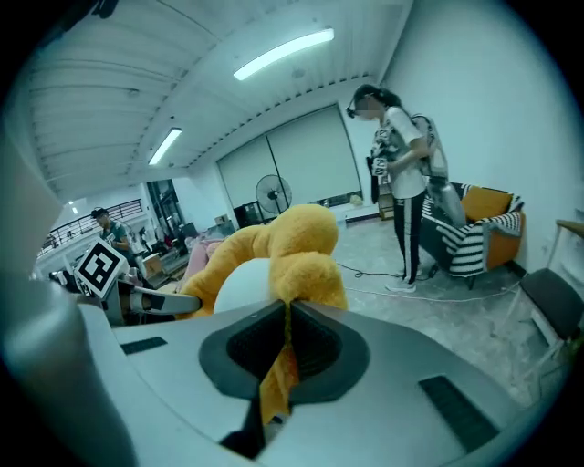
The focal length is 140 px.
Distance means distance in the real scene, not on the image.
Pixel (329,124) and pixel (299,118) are 0.69 metres apart.
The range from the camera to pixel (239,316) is 0.08 metres.
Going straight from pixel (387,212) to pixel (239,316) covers 2.98 metres.
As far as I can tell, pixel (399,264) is 1.22 metres from the camera.
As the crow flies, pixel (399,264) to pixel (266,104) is 3.55 metres.
